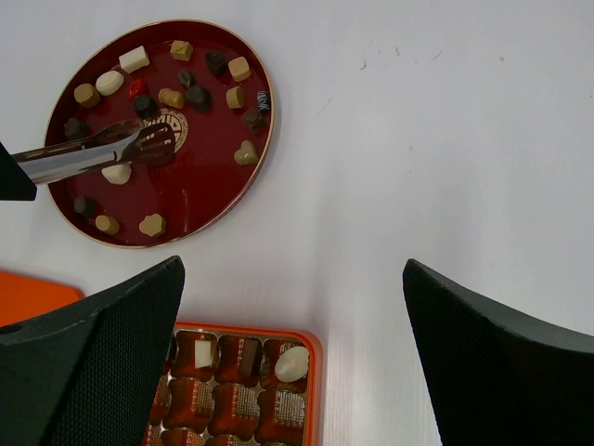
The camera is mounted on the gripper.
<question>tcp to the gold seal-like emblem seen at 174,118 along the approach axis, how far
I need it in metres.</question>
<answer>0.309 m more.</answer>
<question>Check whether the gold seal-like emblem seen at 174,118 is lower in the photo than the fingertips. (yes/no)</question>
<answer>No.</answer>
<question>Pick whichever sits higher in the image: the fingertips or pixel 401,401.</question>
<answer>The fingertips are higher in the image.</answer>
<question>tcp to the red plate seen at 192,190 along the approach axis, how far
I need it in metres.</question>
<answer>0.218 m more.</answer>
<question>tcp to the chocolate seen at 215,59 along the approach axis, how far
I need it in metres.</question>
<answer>0.360 m more.</answer>
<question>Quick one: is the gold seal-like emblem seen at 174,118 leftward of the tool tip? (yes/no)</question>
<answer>Yes.</answer>
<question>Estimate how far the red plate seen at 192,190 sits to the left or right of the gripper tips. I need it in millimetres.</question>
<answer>Close to 122 mm to the left.</answer>
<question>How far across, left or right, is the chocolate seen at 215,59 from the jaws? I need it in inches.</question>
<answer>Roughly 4.0 in to the left.</answer>
